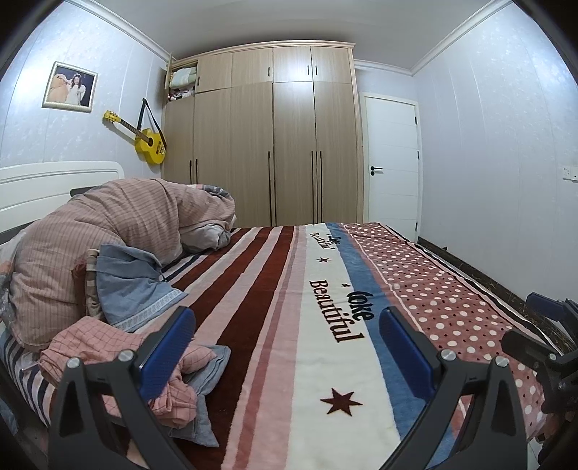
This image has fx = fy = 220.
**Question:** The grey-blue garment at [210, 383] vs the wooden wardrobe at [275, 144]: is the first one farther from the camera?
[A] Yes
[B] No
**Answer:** B

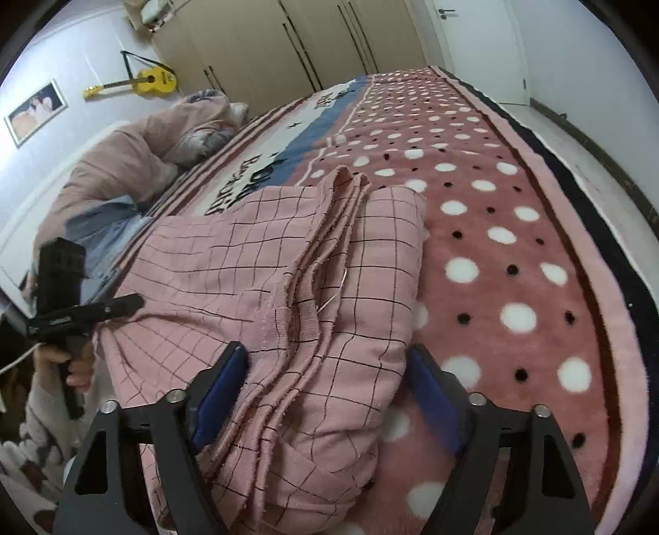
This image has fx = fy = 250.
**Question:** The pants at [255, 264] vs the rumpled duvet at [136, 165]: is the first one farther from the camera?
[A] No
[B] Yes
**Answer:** A

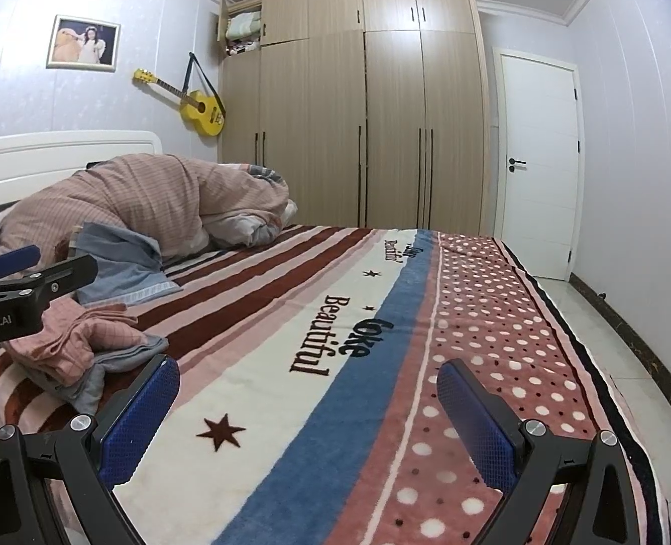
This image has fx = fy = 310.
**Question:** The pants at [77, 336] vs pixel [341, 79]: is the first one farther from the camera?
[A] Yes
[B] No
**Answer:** B

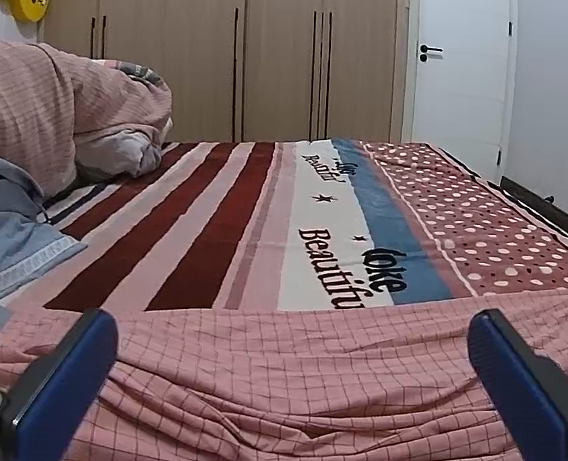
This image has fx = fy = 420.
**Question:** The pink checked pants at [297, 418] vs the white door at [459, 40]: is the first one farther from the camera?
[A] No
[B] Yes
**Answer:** A

